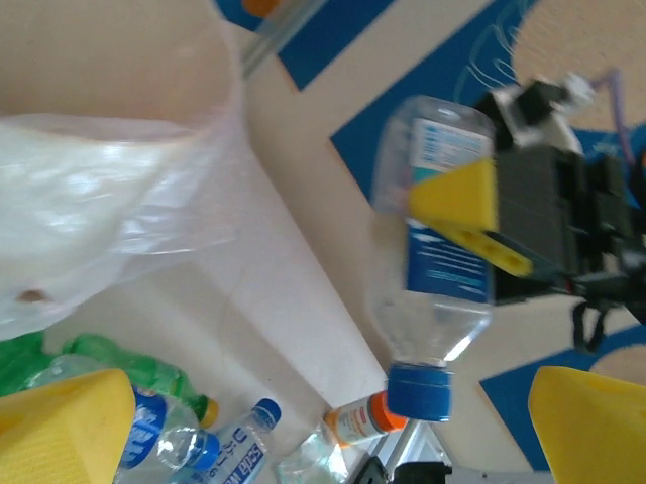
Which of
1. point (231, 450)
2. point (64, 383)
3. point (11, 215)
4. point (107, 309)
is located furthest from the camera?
point (107, 309)

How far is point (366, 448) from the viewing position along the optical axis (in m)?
0.599

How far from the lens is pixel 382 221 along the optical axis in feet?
0.641

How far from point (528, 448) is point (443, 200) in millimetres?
727

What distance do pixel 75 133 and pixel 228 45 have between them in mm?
158

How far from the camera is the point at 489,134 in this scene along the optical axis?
219 millimetres

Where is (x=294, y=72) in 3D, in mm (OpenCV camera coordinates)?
(-59, -341, 796)

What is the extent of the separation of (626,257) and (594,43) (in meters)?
0.540

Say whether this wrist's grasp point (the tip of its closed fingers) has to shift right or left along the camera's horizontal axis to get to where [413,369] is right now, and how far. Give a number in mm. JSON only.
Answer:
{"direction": "right", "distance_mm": 39}

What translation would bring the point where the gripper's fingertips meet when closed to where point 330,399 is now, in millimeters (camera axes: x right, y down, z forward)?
(9, 204, 502)

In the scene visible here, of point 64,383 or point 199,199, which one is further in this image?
point 199,199

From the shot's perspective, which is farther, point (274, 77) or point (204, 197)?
point (274, 77)

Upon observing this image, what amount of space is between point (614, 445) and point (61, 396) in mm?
102

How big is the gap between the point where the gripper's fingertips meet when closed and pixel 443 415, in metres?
0.108

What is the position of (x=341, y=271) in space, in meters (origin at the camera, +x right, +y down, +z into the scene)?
(0.037, 0.062, 0.817)

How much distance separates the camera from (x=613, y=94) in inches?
21.79

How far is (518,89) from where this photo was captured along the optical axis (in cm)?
23.5

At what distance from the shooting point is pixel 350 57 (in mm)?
738

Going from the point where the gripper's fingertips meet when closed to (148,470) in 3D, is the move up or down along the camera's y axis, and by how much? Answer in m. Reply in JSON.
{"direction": "down", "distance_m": 0.143}

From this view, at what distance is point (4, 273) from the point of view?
148mm

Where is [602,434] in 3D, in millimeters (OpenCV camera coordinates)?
(50, 35, 71)

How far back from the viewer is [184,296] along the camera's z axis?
1.636 ft

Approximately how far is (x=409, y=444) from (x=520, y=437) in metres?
0.208

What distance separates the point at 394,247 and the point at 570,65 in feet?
1.914

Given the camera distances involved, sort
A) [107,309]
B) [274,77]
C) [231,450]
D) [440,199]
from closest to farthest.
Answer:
[440,199] < [231,450] < [107,309] < [274,77]

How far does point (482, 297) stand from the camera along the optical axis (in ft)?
0.595
